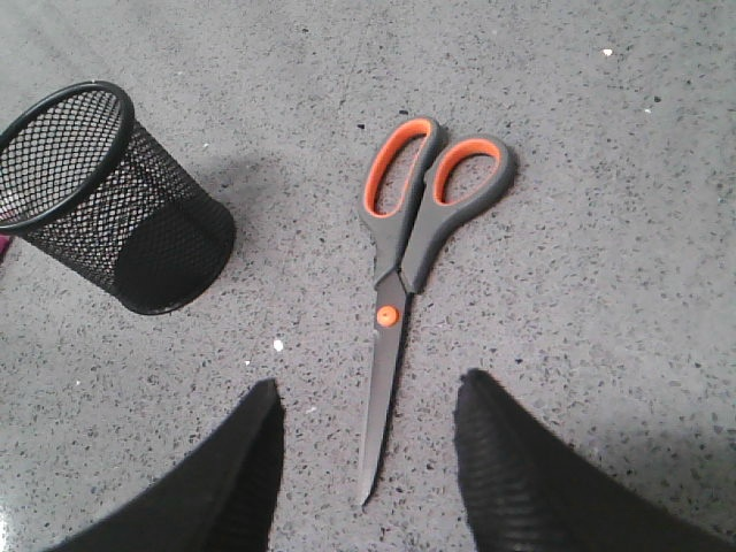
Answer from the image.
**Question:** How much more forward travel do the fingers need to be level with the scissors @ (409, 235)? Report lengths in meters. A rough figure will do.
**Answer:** 0.17 meters

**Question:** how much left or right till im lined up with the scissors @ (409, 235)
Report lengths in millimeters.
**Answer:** 21 millimeters right

